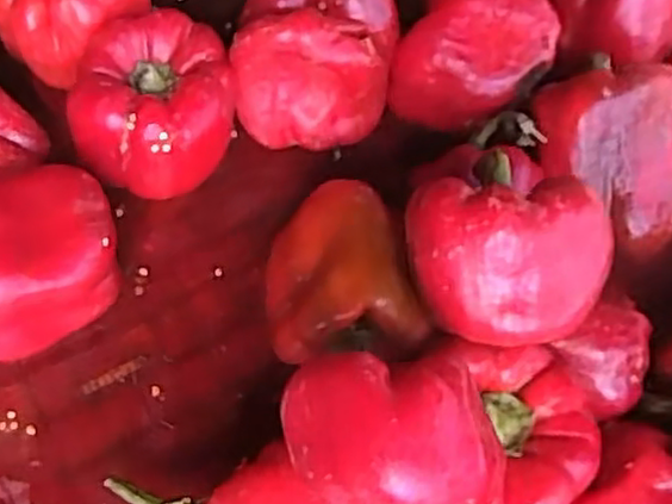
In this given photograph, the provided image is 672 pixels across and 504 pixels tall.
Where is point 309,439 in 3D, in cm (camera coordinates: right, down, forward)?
(-1.0, 7.0, 29.9)

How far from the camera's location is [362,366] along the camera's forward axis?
0.979ft

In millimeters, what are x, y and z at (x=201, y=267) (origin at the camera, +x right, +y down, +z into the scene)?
(-76, 9, 451)

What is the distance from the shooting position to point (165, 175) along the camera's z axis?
427 millimetres

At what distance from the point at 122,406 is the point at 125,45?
0.19m

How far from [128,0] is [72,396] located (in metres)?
0.21

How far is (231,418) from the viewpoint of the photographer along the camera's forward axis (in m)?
0.41

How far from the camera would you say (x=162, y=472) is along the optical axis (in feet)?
1.28

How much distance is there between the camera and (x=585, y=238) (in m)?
0.36

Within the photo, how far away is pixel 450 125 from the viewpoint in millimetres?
469

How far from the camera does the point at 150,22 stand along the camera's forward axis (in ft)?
1.43

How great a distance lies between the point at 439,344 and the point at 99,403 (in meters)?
0.17

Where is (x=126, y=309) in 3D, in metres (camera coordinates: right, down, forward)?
(-0.115, 0.031, 0.428)

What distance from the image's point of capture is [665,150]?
44.6 centimetres

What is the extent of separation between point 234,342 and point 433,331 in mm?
106

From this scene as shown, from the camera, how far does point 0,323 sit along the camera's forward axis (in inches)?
14.23
